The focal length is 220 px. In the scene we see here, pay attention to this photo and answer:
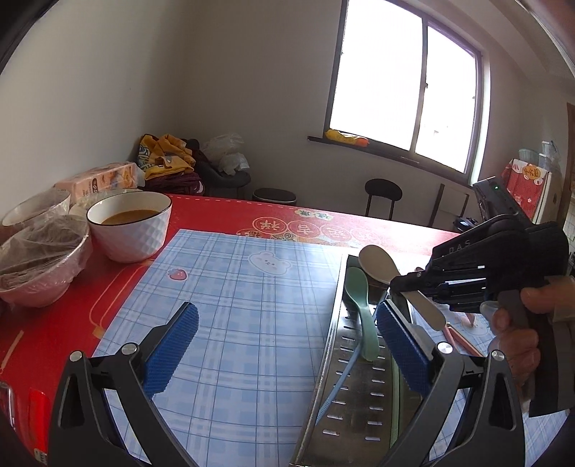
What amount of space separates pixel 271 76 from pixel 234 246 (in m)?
1.12

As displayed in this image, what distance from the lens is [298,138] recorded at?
3.818 feet

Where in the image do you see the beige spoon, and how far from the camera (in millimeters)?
[377, 266], 262 millimeters

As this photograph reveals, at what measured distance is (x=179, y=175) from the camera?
682mm

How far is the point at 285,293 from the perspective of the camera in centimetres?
28.0

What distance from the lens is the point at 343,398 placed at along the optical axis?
0.15m

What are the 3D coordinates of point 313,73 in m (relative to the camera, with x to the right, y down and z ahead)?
(0.158, -0.943, 1.000)

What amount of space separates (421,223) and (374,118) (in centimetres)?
83.8

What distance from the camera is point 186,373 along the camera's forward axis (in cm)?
15.4

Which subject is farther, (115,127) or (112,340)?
(115,127)

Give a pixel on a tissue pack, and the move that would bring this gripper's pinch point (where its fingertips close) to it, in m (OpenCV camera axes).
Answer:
(104,180), offset (-0.481, -0.192, 0.297)

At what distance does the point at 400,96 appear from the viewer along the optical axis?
1.16 meters

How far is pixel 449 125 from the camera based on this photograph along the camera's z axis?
4.057 ft

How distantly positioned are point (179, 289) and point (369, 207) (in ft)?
4.20

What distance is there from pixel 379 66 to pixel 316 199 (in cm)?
106.4

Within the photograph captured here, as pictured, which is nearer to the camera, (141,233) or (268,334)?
(268,334)

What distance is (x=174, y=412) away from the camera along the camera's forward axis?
0.12 meters

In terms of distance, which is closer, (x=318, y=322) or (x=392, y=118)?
(x=318, y=322)

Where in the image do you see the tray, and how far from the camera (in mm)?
(332,341), 169 mm

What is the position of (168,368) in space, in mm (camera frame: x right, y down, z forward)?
(-49, 54, 71)
